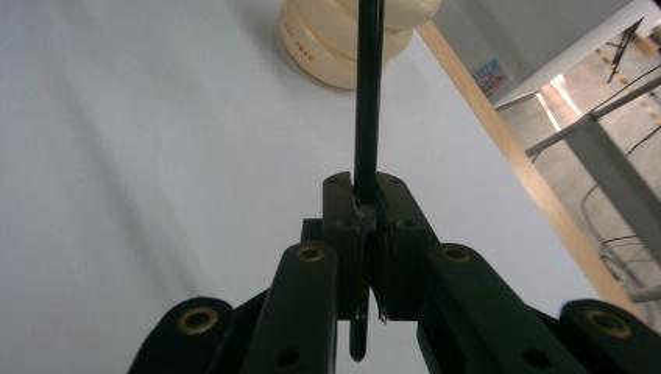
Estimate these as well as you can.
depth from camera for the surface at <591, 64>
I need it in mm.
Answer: 3349
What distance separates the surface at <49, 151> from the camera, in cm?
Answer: 16.3
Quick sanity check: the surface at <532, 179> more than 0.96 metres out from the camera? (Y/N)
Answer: N.
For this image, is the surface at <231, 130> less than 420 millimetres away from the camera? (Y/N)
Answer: Y.
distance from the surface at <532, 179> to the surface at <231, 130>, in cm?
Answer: 38.0
